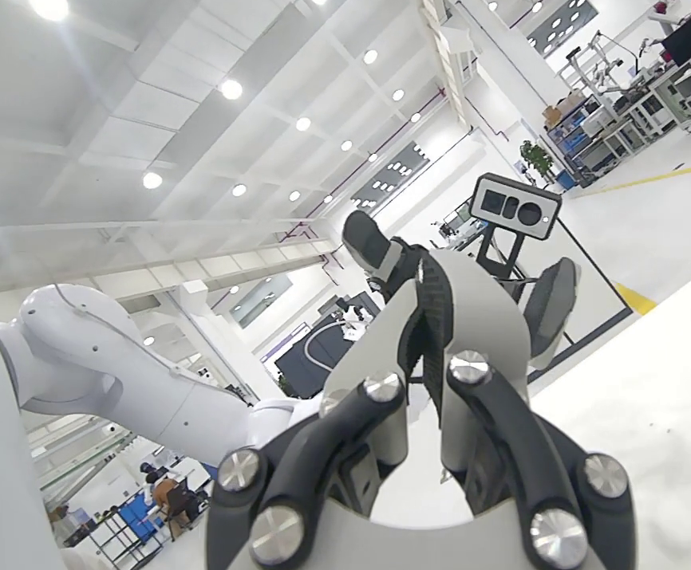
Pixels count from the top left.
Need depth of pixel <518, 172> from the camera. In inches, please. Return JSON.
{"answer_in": 223.0}
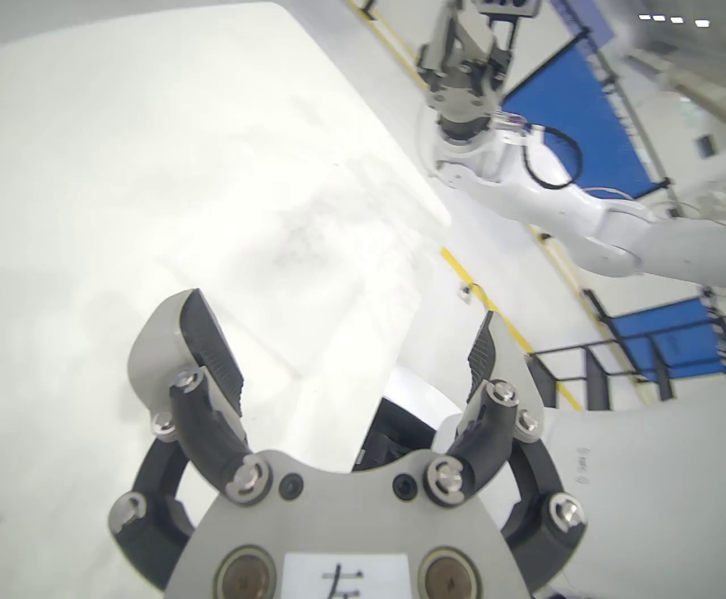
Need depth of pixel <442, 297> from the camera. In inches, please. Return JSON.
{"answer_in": 66.2}
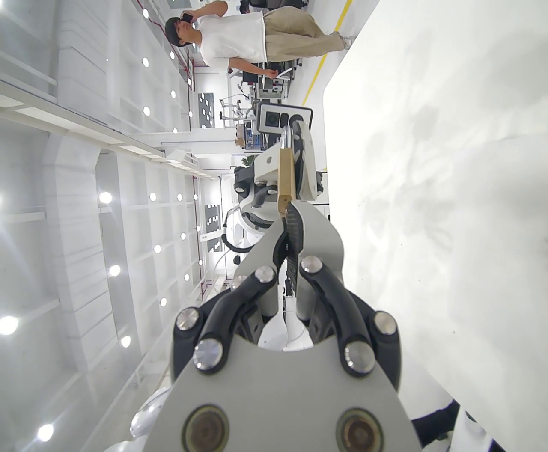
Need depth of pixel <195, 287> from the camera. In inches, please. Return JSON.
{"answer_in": 248.8}
